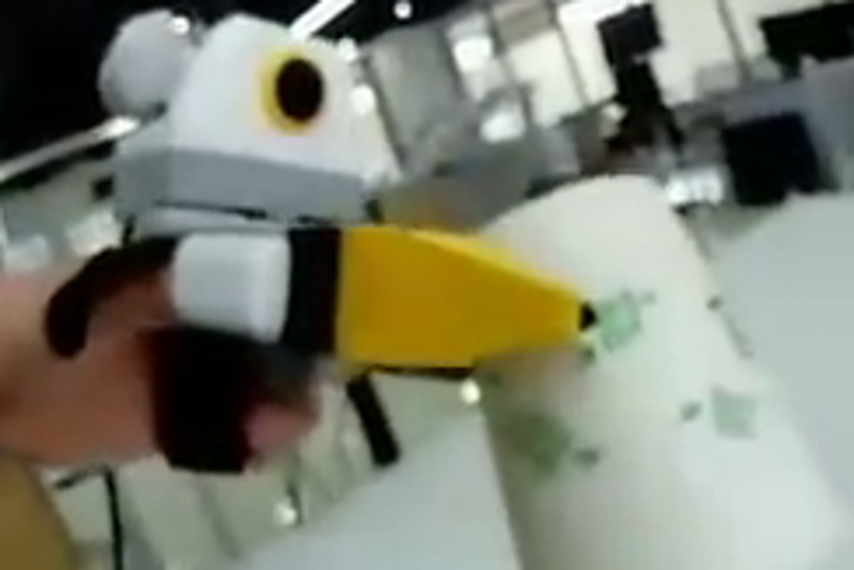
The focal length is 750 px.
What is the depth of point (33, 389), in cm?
23.4
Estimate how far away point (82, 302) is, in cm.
18.8
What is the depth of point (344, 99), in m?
0.24
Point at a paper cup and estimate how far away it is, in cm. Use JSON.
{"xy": [670, 501], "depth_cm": 13.0}
